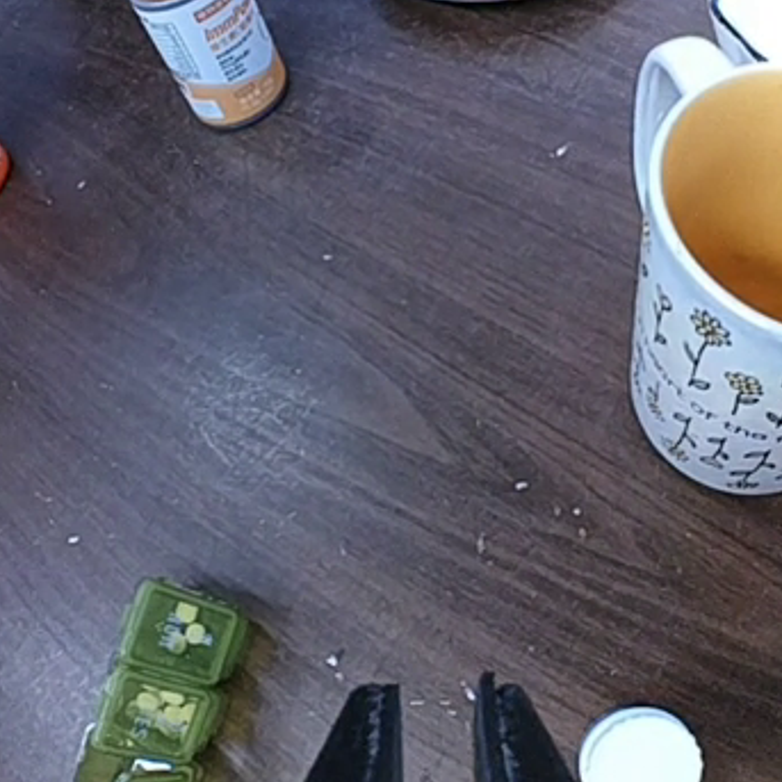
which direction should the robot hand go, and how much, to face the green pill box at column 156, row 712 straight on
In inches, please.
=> left: 3.3, down: 4.4
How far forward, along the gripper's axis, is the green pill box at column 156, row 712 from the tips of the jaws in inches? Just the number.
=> 3.0
